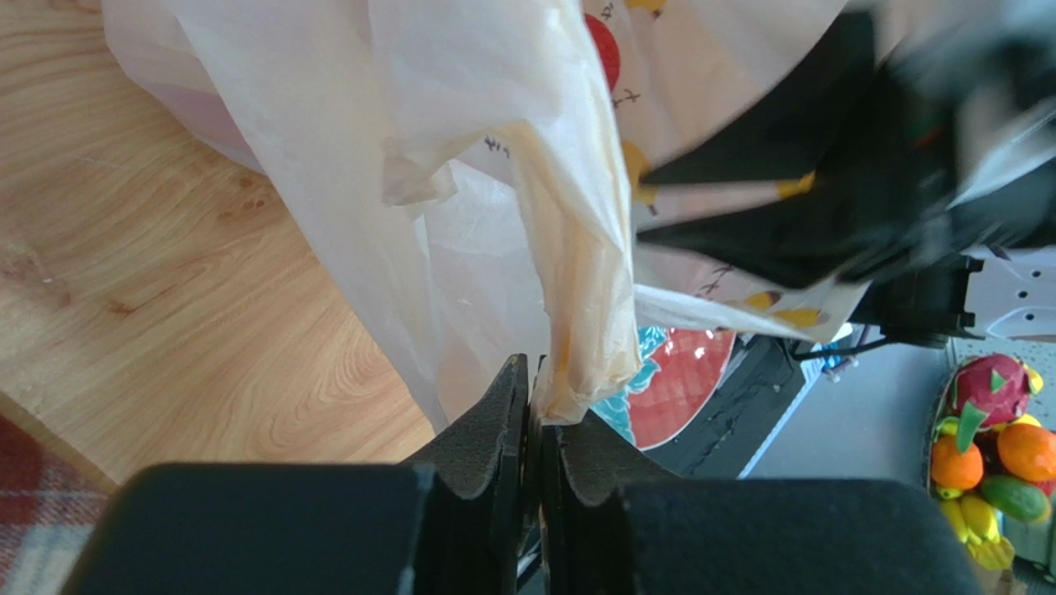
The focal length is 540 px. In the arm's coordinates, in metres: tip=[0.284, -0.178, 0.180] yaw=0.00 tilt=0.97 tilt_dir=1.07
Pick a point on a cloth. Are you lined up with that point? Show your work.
Cloth: at (52, 502)
Going straight down, the gripper lands at: (351, 315)
Offset right in the picture ≈ -0.123 m
Offset up in the picture ≈ -0.066 m
Picture right, in the arm's axes = (cos(yaw), sin(yaw)) = (cos(0.00), sin(0.00)) = (1.000, 0.000)
Picture up, in the arm's axes = (-sin(yaw), cos(yaw)) = (0.000, 1.000)
Move = offset right × picture right + offset up × picture up = -0.123 × (1.000, 0.000) + (-0.066) × (0.000, 1.000) = (-0.123, -0.066) m
Goal = tip + move = (0.284, -0.178) + (-0.123, -0.066) = (0.161, -0.244) m
Length of the move = √((-0.123)² + (-0.066)²) = 0.140 m
Lined up (within 0.02 m)? 0.140 ≥ 0.02, so no
